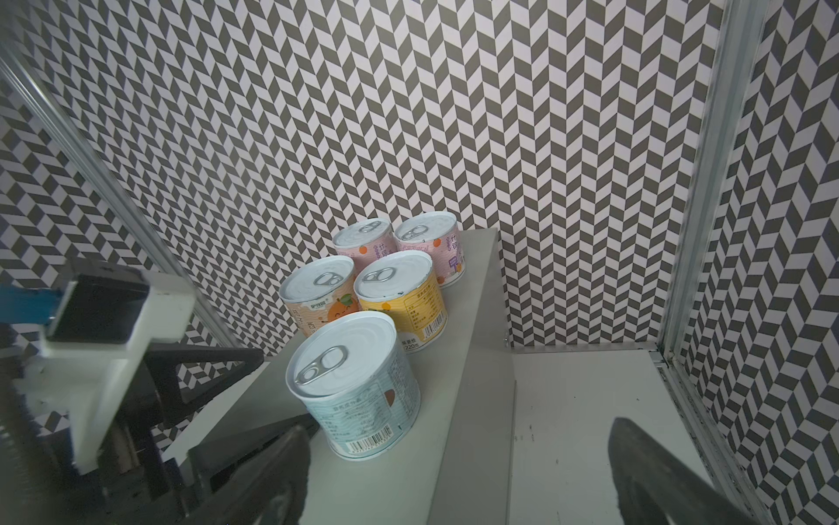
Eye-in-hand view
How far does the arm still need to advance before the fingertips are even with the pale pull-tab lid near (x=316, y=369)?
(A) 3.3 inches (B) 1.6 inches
A
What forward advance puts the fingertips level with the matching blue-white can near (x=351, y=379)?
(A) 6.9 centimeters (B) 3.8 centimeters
A
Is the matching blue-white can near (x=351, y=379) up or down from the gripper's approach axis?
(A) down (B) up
A
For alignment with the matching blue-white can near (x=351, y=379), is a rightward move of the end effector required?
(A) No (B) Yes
A
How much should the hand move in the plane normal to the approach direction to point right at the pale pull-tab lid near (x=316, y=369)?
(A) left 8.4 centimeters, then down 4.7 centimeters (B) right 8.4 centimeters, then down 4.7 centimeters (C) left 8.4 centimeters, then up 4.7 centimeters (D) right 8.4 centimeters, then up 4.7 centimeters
A
